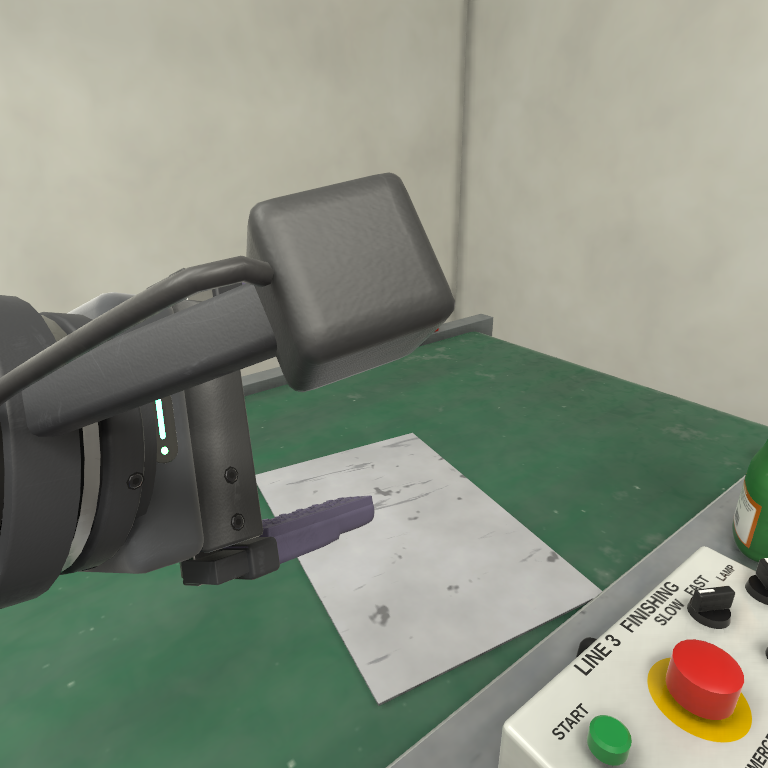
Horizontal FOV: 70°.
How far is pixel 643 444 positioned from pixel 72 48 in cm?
119.8

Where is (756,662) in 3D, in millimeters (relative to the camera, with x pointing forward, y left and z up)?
(364, -246, -184)

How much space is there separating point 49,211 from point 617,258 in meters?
1.257

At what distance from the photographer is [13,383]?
0.278 ft

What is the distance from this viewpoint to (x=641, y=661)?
36.6cm

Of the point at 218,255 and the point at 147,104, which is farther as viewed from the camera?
the point at 218,255

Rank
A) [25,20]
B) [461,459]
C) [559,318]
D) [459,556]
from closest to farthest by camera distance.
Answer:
[459,556] → [461,459] → [25,20] → [559,318]

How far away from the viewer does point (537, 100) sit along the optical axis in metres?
1.416

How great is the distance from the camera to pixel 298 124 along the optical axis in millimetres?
1321

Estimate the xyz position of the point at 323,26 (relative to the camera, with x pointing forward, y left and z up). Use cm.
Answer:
(128.5, 14.1, 83.5)

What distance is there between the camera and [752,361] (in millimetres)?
1173

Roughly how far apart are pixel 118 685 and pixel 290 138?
1.209 m

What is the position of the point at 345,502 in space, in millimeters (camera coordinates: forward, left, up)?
(208, 15, -45)

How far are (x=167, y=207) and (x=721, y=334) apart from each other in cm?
124.3

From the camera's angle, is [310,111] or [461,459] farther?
[310,111]

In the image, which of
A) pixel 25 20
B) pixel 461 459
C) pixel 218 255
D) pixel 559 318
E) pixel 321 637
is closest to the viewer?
pixel 321 637

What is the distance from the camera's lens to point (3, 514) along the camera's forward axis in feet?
0.329

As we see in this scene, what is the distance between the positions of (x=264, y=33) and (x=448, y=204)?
27.60 inches

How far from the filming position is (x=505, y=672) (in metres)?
0.439

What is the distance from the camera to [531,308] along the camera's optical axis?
63.00 inches

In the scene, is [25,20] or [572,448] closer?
[572,448]

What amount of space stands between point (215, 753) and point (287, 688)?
66mm

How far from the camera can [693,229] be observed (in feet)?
3.933
